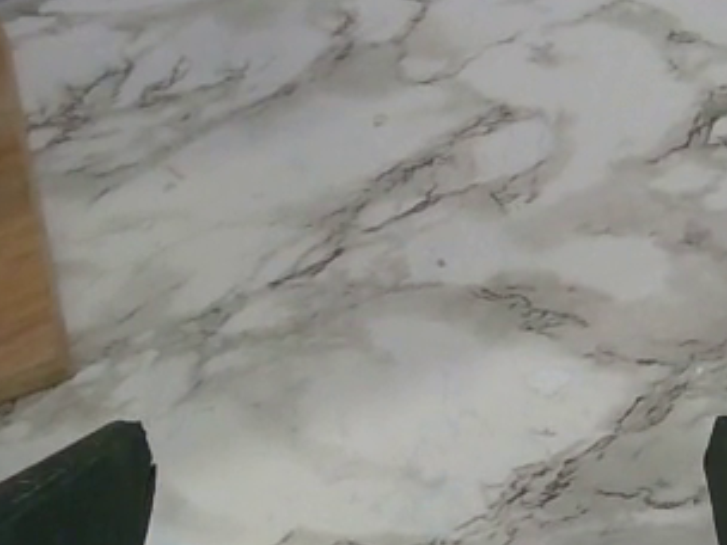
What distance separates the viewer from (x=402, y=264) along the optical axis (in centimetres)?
34.5

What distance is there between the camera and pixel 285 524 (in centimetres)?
28.4

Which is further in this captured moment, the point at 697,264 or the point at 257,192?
the point at 257,192

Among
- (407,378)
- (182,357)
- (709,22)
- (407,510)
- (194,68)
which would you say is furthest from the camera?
(194,68)

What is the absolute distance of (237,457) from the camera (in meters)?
0.302

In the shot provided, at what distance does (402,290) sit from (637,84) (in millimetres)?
141

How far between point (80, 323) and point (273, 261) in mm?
73

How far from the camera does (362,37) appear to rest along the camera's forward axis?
438 millimetres

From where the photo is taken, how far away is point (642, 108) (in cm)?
37.8

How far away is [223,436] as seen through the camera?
0.309 metres

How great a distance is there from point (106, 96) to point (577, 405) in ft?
0.859

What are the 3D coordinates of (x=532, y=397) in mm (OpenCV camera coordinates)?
(55, 41, 298)

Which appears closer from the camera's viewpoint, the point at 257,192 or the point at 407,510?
the point at 407,510

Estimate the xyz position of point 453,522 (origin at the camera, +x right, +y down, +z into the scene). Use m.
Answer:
(0.027, 0.074, 0.275)

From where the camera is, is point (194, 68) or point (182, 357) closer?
point (182, 357)

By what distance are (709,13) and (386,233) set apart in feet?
0.610

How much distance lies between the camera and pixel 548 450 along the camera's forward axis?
285 mm

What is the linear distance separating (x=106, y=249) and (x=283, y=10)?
0.158 metres

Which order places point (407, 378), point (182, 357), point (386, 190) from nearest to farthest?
point (407, 378) → point (182, 357) → point (386, 190)

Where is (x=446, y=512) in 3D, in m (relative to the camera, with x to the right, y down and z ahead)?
(0.025, 0.072, 0.277)

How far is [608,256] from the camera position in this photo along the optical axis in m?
0.330

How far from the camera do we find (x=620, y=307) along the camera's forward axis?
0.315 m

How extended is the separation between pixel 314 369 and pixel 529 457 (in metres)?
0.080
